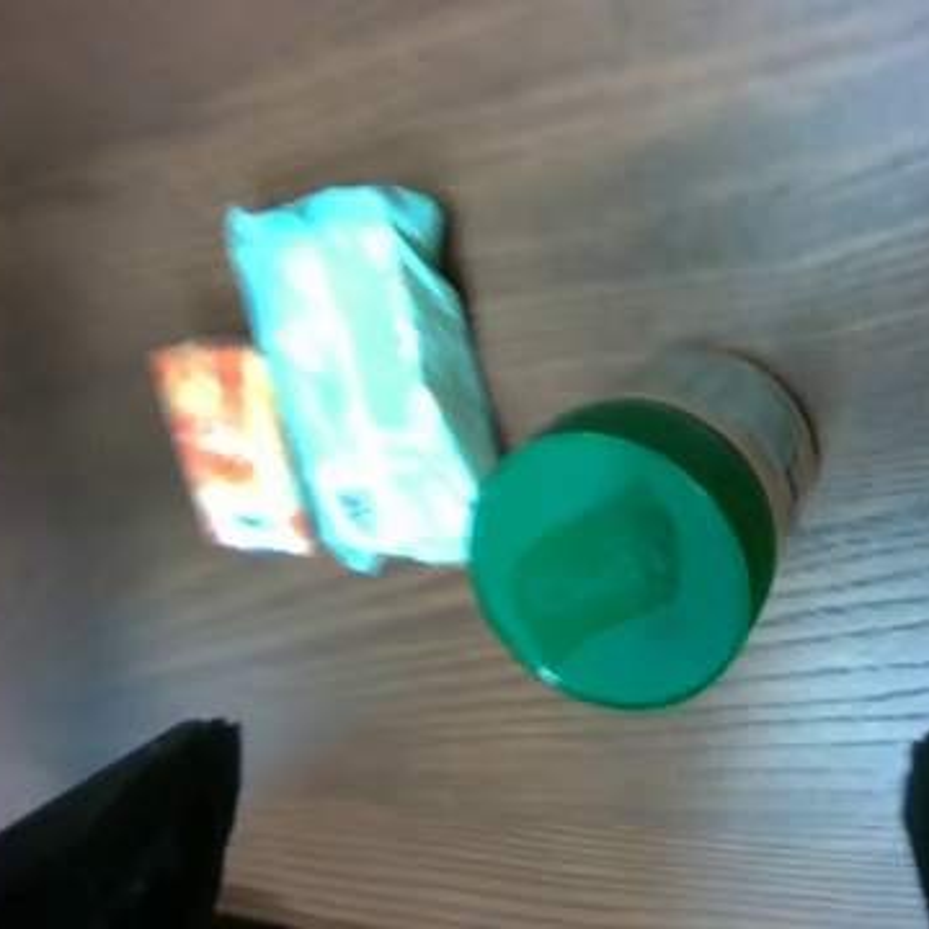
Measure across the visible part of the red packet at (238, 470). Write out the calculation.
True span ≈ 7.6 cm
Opposite edges: (202, 343), (261, 551)
Apparent span = √((261 - 202)² + (551 - 343)²) = 216 px
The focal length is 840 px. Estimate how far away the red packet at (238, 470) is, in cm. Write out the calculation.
Depth = focal length × true span / apparent span = 840 × 7.6 / 216 = 29.6 cm
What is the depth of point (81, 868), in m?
0.067
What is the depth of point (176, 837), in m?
0.082
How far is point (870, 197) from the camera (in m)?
0.208
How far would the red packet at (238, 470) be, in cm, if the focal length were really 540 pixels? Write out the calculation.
Depth = focal length × true span / apparent span = 540 × 7.6 / 216 = 19.0 cm
